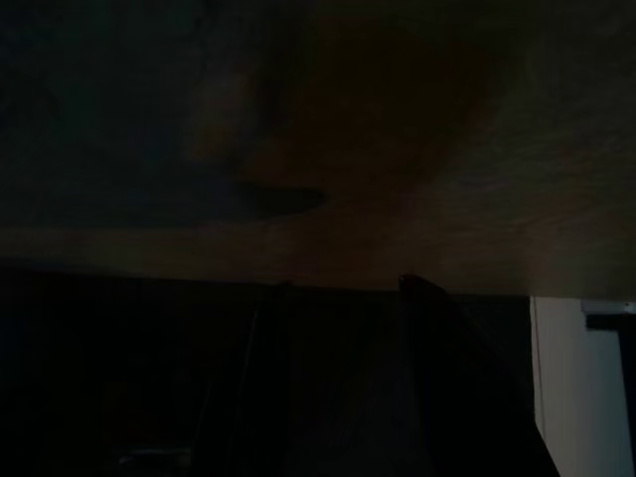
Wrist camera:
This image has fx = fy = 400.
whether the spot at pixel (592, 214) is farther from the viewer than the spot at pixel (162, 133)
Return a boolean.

true

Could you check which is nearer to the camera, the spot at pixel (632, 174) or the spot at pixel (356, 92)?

the spot at pixel (356, 92)

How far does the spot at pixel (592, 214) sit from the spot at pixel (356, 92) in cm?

11.2 cm

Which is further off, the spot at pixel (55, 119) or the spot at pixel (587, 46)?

the spot at pixel (55, 119)

